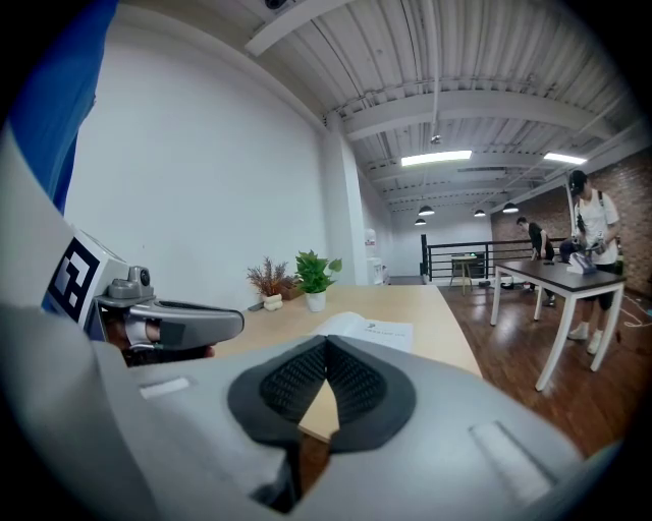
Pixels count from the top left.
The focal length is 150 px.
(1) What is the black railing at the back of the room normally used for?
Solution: It keeps people from falling over an edge.
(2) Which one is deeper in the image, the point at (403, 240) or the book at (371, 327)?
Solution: point at (403, 240)
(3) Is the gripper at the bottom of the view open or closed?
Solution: Partly open
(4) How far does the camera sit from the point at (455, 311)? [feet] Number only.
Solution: 6.0
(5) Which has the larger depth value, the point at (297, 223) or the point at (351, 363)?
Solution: point at (297, 223)
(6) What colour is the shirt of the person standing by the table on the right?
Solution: White
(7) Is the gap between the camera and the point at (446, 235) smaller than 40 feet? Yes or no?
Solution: yes
